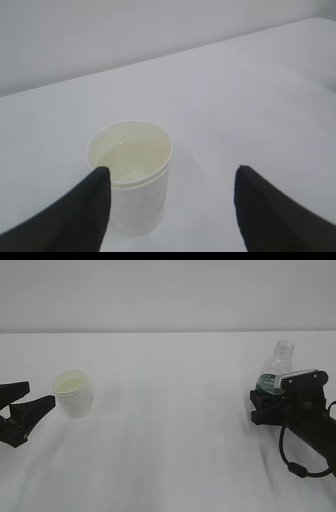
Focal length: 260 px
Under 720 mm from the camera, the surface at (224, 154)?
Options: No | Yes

Yes

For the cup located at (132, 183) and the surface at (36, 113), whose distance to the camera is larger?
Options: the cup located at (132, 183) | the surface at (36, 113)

the surface at (36, 113)

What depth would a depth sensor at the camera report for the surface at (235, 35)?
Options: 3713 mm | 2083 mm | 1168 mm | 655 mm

655 mm

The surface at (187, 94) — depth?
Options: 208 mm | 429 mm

429 mm

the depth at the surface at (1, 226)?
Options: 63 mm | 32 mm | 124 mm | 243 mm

243 mm

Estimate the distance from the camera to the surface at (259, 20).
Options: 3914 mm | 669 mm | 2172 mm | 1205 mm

669 mm

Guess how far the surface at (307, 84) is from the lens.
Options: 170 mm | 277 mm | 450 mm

450 mm

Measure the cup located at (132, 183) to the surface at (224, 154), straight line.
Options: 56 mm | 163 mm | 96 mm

163 mm

